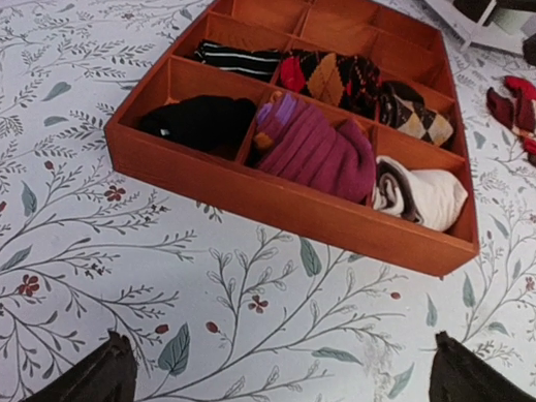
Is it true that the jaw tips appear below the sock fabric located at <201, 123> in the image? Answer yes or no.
Yes.
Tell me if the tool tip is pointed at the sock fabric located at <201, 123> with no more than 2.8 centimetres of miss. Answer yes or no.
No
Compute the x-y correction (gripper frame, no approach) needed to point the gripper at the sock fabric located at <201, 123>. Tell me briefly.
Go 5.5 centimetres to the left and 2.3 centimetres up.
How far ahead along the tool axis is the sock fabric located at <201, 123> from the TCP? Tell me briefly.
Still 16.8 centimetres.
